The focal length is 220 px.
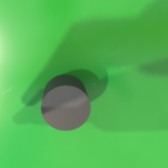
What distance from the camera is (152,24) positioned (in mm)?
131

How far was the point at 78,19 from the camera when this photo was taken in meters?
0.125

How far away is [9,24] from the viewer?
12.2cm

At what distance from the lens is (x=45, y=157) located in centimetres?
15.1

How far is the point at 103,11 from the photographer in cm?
12.6

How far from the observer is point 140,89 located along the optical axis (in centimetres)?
14.2
